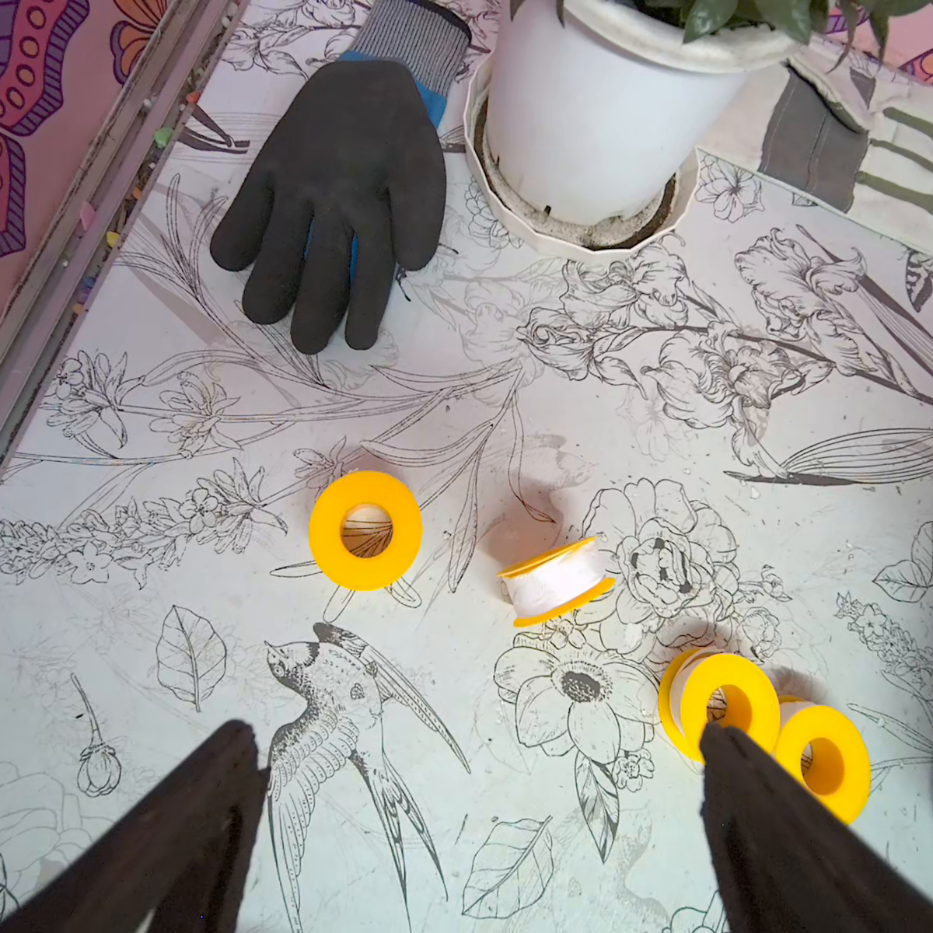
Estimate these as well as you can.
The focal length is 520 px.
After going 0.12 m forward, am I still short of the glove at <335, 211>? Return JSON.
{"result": true}
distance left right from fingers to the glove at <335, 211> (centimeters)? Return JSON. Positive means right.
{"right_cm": -8.8}
